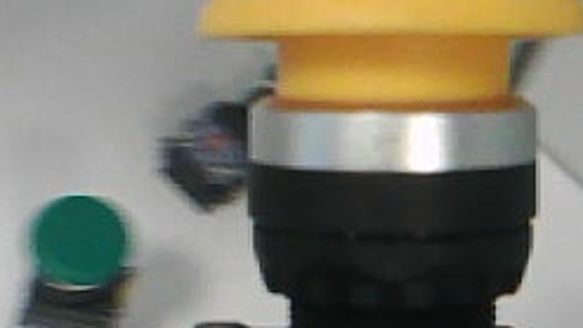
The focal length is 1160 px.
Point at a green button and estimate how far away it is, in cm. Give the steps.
Pixel: (79, 234)
Opposite edges: (31, 240), (126, 240)
Span in the image = 126 - 31 = 95 px
Actual span ≈ 3.4 cm
Depth = focal length · actual span / span in the image = 1160 · 3.4 / 95 = 41.5 cm
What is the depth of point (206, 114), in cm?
53.7
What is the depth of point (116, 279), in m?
0.444
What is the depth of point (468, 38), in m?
0.108
